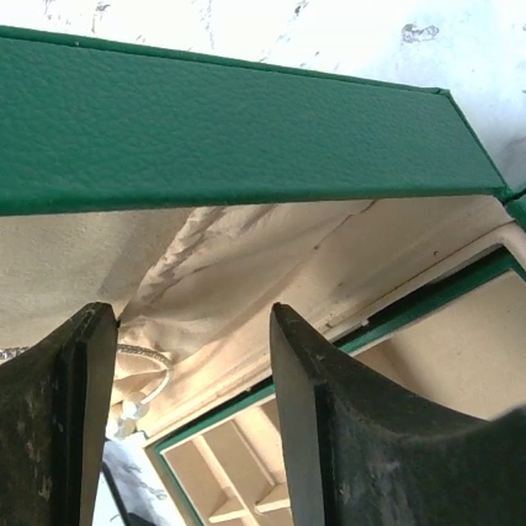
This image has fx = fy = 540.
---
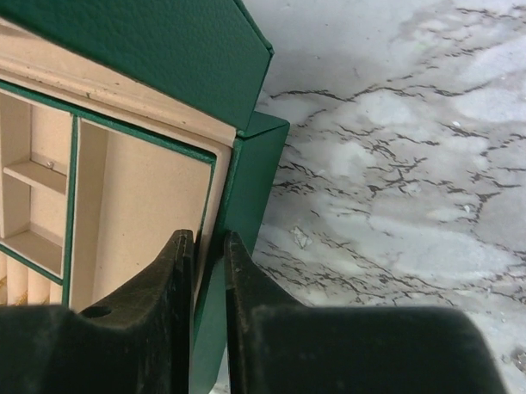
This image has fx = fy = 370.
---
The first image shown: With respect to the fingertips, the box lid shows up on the left side of the frame.
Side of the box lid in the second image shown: left.
